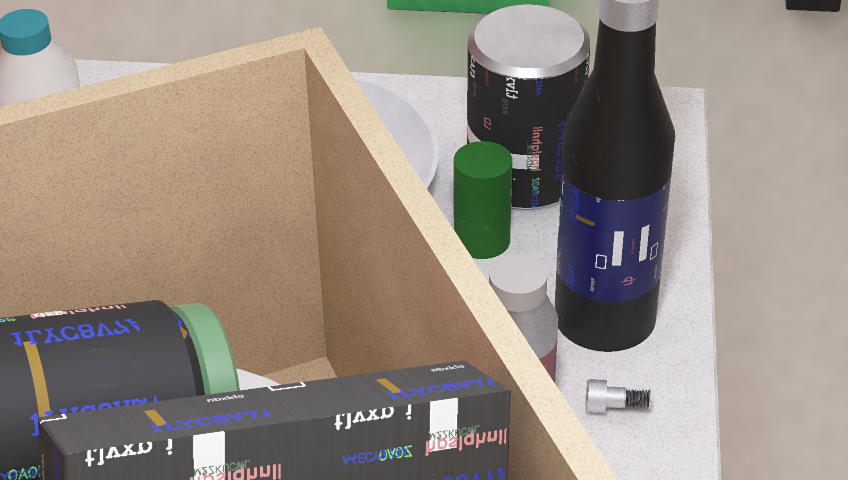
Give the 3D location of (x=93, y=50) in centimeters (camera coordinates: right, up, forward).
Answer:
(-46.6, 26.7, 249.2)

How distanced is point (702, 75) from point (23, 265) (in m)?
1.667

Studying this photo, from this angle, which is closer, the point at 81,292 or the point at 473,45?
the point at 81,292

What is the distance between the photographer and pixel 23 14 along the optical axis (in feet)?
3.499

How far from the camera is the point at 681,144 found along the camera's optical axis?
3.807ft

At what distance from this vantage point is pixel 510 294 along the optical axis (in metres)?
0.902

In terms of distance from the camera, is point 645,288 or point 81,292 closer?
point 81,292

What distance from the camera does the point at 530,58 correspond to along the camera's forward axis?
3.437 ft

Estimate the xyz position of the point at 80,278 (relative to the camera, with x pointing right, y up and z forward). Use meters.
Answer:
(-0.176, -0.020, 0.907)

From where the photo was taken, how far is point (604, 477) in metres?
0.665

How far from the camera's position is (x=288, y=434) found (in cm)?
64.6

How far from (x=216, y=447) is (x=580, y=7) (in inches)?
78.23

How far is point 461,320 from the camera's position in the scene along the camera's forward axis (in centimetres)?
74.8

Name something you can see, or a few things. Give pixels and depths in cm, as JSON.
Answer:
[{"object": "can", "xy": [526, 92], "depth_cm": 104.7}, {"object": "cylinder", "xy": [483, 198], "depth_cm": 104.8}]

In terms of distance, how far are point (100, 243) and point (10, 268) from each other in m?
0.046

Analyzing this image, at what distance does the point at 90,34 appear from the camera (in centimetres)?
252.1

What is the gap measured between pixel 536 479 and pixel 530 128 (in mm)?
390

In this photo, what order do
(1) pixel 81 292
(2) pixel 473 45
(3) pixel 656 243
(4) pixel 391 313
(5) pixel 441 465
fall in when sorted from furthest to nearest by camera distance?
(2) pixel 473 45 > (3) pixel 656 243 > (1) pixel 81 292 > (4) pixel 391 313 > (5) pixel 441 465
